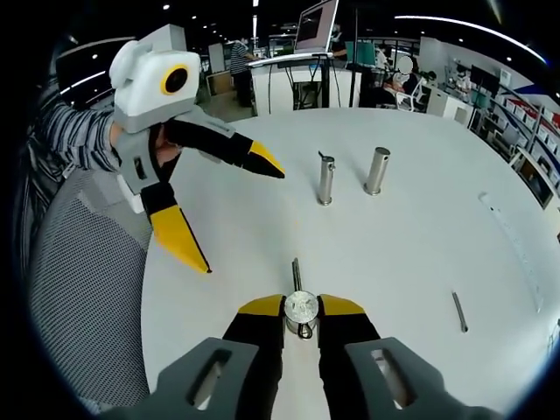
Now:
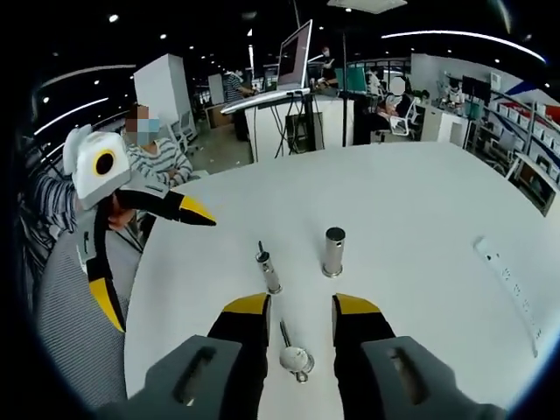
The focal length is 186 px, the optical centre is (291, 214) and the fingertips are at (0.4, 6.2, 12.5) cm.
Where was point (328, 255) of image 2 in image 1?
[371, 173]
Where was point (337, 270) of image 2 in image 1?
[376, 190]
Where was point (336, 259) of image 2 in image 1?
[379, 176]
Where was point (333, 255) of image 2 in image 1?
[378, 171]
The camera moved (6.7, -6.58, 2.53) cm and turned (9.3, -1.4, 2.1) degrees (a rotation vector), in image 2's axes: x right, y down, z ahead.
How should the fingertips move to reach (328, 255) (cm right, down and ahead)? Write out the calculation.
In image 1: (371, 173)
Lens distortion: too large to triangulate
Depth ≈ 19.1 cm
Right of the camera ≈ 3.9 cm
Down from the camera ≈ 4.4 cm
Offset = (right, down, depth) − fingertips = (3.9, 4.4, 19.1) − (0.4, 6.2, 12.5) = (3.5, -1.8, 6.6) cm
Would the fingertips close on that exact spot? no
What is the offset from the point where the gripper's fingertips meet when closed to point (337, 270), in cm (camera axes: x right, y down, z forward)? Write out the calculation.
In image 1: (376, 190)
Lens distortion: too large to triangulate
Depth ≈ 20.5 cm
Right of the camera ≈ 5.3 cm
Down from the camera ≈ 6.6 cm
Offset = (right, down, depth) − fingertips = (5.3, 6.6, 20.5) − (0.4, 6.2, 12.5) = (4.9, 0.4, 8.0) cm
Would the fingertips close on that exact spot? no
